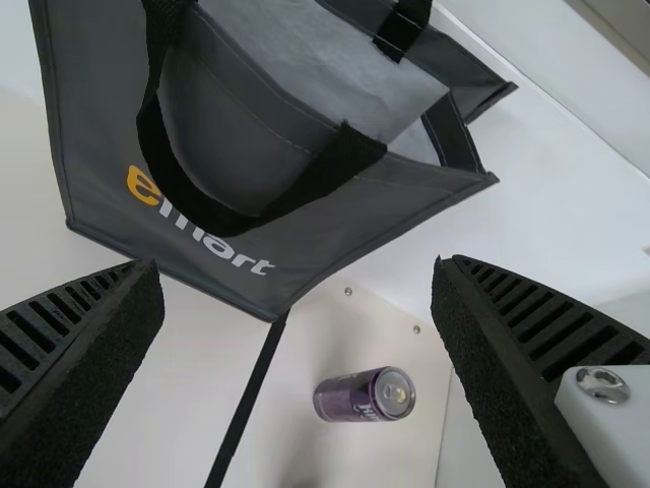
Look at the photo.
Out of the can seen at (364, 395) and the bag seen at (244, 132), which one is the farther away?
can
